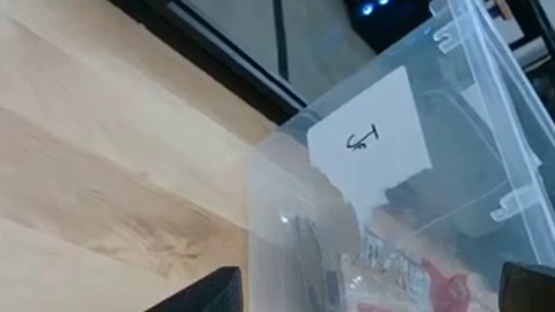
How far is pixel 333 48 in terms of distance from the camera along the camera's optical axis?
8.403ft

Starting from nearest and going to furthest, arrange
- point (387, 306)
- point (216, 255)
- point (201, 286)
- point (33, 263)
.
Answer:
point (201, 286), point (33, 263), point (387, 306), point (216, 255)

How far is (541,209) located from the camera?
164 millimetres

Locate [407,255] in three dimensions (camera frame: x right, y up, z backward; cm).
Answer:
(5.5, -4.2, -21.9)

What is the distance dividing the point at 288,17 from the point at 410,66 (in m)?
2.112

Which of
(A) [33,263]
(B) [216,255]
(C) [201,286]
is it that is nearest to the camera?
(C) [201,286]

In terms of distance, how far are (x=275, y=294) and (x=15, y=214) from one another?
0.134 m

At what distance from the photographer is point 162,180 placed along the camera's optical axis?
260 millimetres

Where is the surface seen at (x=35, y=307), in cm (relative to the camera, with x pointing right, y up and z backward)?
(-8.3, -5.2, -18.4)

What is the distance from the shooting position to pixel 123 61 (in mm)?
279

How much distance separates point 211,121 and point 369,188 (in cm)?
11.2

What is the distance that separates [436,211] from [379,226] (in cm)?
3.2

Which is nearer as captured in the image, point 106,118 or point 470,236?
point 470,236

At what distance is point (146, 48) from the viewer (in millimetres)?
299

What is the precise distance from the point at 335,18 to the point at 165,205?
8.725 feet

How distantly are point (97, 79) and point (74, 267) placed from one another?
9.6 cm

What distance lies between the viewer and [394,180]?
0.233m

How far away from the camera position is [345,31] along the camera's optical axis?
281.7 cm

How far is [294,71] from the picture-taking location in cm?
209.1

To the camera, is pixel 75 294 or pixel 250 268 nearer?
pixel 75 294

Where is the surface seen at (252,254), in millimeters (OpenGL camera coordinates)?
(-13, -53, -284)

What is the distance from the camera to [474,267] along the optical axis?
0.190m
